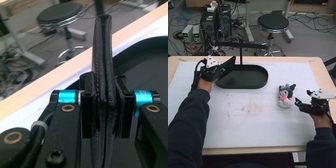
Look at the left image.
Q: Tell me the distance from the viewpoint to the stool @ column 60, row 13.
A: ~96.4 centimetres
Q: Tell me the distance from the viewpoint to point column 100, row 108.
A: ~8.4 centimetres
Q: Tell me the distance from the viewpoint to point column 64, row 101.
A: ~8.8 centimetres
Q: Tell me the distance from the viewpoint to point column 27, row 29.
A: ~220.4 centimetres
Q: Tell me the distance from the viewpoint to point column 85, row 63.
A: ~35.1 centimetres
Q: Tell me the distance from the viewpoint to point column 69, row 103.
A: ~8.0 centimetres
